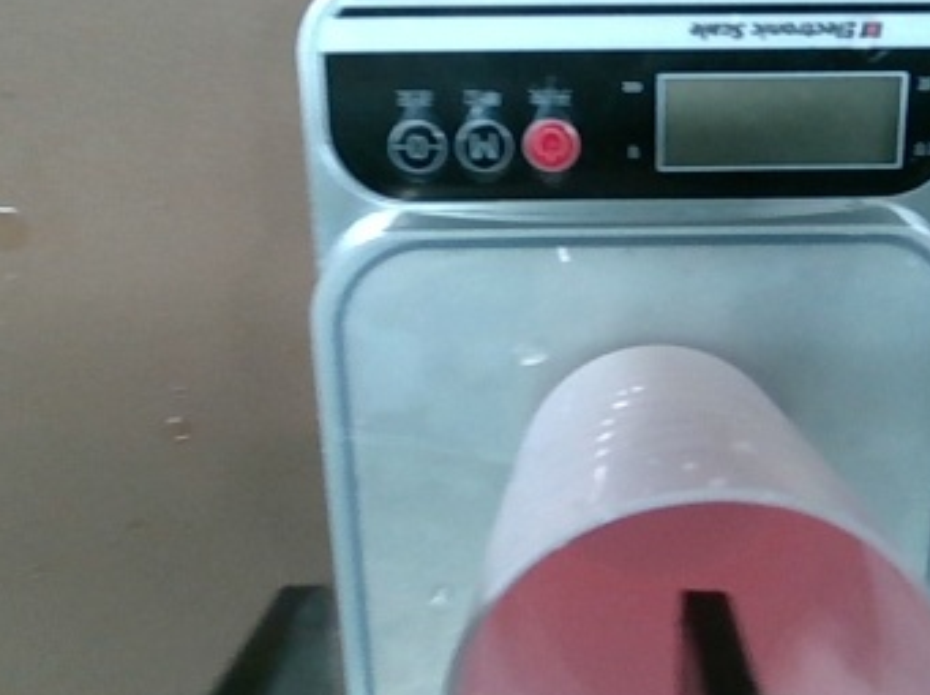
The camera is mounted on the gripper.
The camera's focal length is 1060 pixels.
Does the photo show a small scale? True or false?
True
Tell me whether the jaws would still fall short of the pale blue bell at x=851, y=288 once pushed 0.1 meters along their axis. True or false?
The camera can't see the pale blue bell from here.
